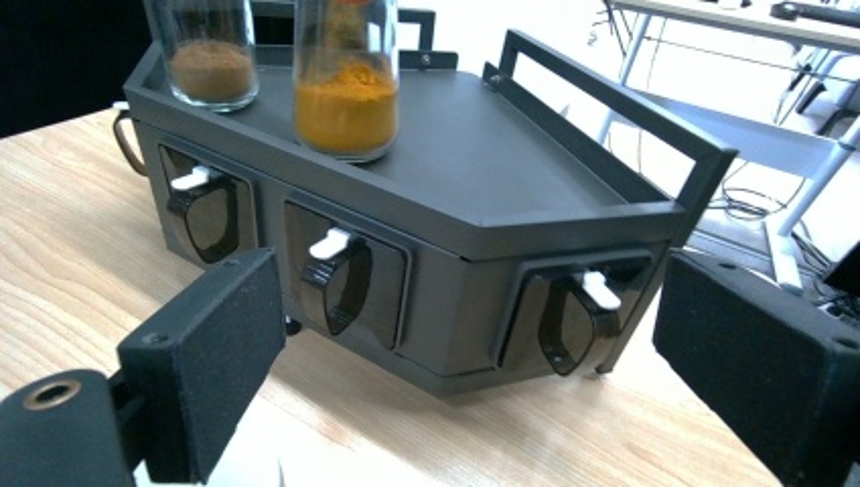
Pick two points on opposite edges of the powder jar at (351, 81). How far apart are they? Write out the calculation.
Physical span ≈ 5.9 cm
Endpoints: (295, 81), (398, 81)
Apparent span = 398 - 295 = 103 px
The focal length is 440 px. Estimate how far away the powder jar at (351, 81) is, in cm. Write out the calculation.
Depth = focal length * physical span / apparent span = 440 * 5.9 / 103 = 25.2 cm
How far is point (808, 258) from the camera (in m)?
1.57
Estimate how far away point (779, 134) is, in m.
1.50
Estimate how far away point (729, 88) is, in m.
2.55
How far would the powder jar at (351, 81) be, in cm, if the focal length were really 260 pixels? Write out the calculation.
Depth = focal length * physical span / apparent span = 260 * 5.9 / 103 = 14.9 cm
